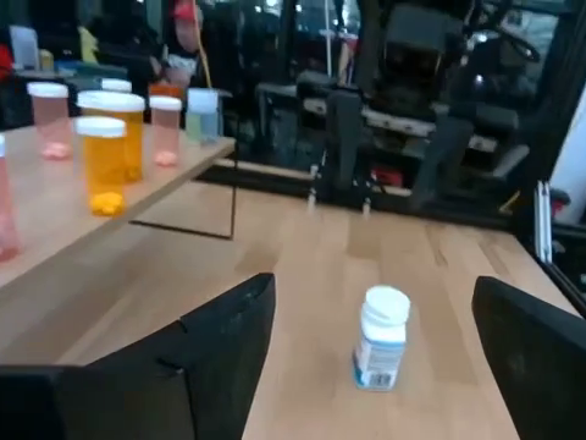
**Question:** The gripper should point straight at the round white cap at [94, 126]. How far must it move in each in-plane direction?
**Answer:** 17.1 cm left, 2.8 cm up.

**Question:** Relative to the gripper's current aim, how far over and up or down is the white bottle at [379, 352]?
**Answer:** 2.2 cm right, 16.3 cm down.

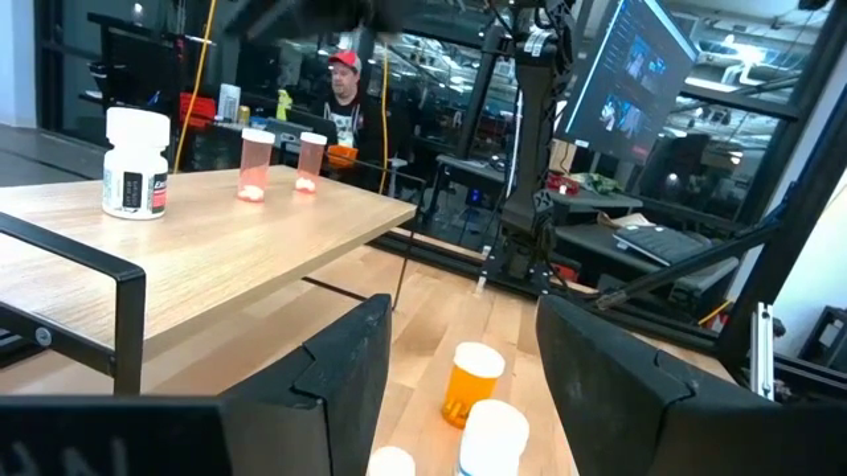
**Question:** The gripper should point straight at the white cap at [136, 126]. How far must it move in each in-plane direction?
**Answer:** 19.1 cm left, 3.3 cm up.

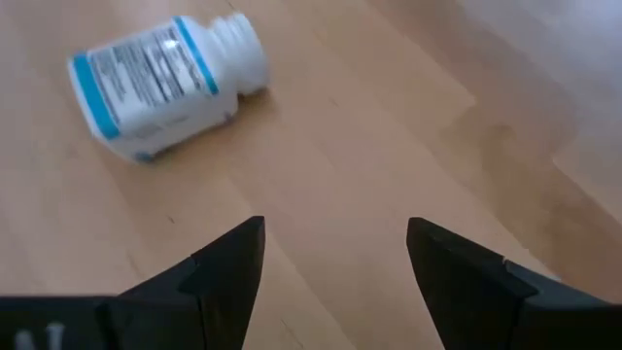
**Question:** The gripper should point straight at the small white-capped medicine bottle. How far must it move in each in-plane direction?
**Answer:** 7.5 cm left, 4.5 cm up.

